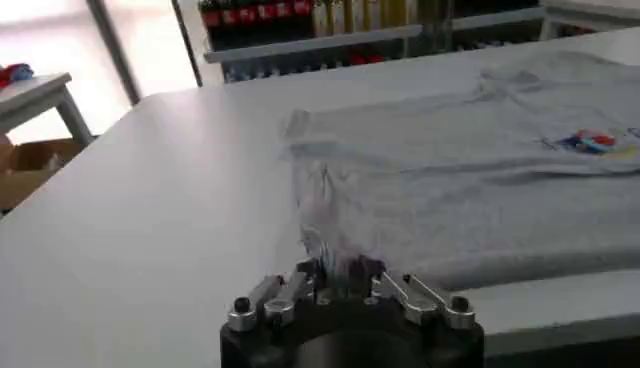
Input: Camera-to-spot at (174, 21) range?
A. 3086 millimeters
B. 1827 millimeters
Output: B
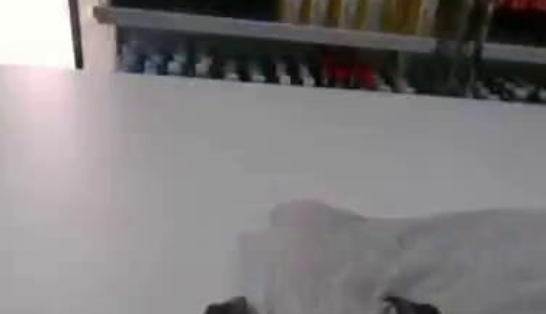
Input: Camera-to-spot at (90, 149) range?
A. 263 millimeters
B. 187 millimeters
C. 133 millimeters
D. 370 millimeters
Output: D
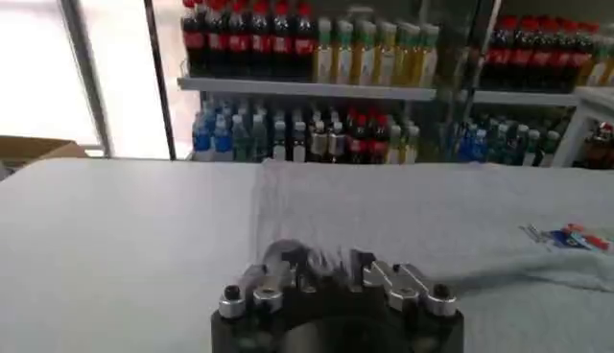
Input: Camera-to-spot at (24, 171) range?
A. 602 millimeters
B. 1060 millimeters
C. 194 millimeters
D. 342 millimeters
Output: D
